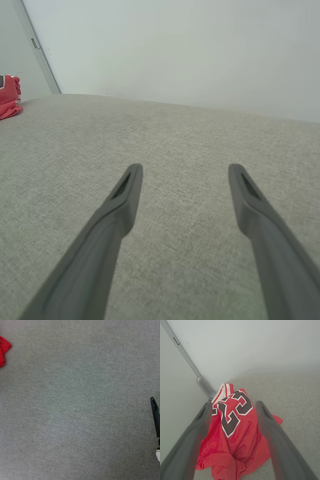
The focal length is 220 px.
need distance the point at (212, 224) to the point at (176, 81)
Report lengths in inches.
About 18.0 in
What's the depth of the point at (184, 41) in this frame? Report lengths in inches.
About 18.4 in
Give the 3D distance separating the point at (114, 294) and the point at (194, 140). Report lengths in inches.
About 6.4 in
